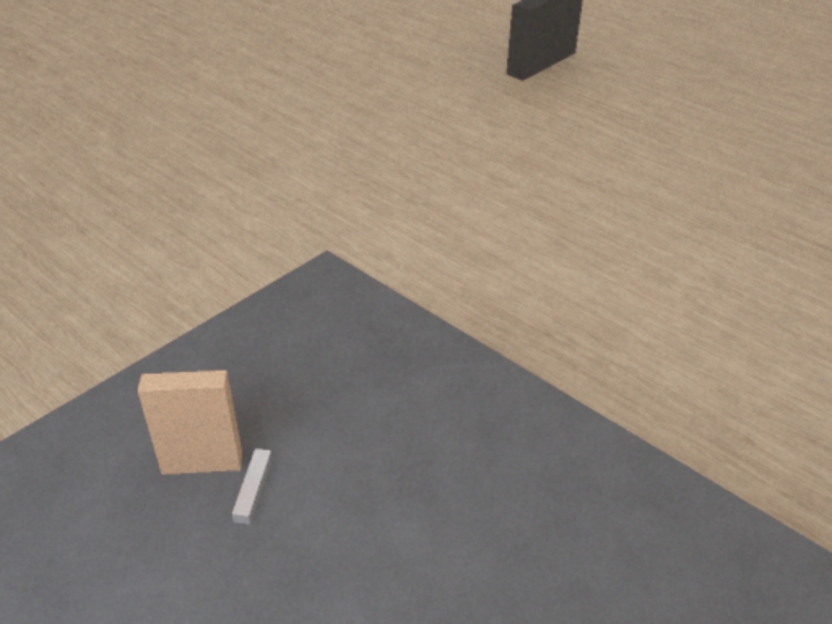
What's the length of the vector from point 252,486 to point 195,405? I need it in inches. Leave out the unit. 4
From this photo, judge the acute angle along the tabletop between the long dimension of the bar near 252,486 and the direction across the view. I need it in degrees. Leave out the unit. 82
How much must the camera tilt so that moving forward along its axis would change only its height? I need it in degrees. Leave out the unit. 49
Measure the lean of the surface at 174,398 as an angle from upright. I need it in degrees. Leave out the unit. 0
